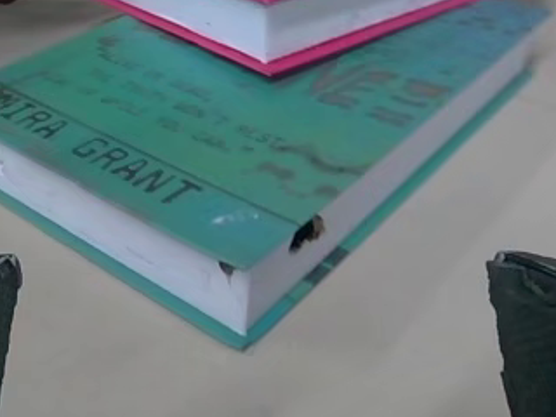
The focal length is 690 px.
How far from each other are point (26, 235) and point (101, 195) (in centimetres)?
5.4

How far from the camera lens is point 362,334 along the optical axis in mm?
215

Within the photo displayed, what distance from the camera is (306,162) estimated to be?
23.1 centimetres

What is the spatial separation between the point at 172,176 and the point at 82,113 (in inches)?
2.20

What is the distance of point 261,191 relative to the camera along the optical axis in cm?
21.5

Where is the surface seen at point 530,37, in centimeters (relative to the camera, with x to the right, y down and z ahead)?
(11.4, -7.8, 33.0)

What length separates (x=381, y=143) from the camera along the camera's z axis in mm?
242

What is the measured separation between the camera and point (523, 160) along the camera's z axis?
29.8 cm

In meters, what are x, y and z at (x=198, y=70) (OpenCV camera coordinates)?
(-0.033, -0.057, 0.283)

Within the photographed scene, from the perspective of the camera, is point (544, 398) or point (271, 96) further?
point (271, 96)

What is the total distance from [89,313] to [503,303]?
14.8cm

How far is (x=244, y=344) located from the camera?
0.670ft

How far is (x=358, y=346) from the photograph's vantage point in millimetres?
211

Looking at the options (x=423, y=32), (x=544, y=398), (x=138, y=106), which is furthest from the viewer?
(x=423, y=32)

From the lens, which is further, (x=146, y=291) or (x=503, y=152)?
(x=503, y=152)

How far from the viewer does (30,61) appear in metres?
0.286

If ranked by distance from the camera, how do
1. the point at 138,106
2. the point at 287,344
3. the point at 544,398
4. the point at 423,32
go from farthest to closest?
1. the point at 423,32
2. the point at 138,106
3. the point at 287,344
4. the point at 544,398

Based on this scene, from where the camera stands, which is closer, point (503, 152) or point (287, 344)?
point (287, 344)

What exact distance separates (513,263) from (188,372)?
0.401ft

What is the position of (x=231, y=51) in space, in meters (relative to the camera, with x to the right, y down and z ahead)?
(-0.020, -0.065, 0.285)

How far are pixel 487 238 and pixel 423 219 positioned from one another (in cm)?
2.3

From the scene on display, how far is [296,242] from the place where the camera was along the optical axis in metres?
0.210

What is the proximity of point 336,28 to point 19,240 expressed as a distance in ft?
0.508
